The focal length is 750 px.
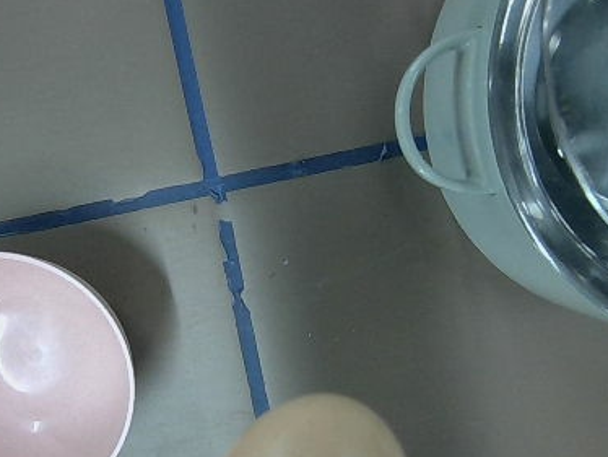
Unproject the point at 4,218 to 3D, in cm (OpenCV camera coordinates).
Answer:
(-18.4, -0.6, 45.0)

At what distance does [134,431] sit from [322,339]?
13.4 cm

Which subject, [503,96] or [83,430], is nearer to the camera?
[503,96]

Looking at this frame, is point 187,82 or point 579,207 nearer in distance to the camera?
point 579,207

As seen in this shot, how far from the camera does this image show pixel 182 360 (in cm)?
46.5

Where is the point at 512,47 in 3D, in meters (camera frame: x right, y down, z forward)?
(0.088, -0.076, 0.332)

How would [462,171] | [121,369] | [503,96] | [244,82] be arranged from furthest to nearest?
[244,82] > [121,369] > [462,171] > [503,96]

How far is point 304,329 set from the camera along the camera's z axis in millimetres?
468

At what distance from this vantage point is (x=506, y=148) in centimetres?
33.2

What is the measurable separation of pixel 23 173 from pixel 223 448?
0.21m

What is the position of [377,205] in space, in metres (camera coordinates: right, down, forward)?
(0.044, -0.014, 0.462)

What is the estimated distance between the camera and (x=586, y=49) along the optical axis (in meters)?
0.41

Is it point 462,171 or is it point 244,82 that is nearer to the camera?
point 462,171

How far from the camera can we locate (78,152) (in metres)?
0.45

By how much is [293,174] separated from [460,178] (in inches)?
4.77

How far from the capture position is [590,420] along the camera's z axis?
0.48 m

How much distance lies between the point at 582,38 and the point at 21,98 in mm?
316

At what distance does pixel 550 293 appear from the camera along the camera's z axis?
39.4cm

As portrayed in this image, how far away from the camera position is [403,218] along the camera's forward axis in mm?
464

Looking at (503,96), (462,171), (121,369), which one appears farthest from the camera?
(121,369)

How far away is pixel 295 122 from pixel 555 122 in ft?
0.53

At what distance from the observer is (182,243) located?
45.8 cm

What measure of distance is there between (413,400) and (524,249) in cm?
15.9
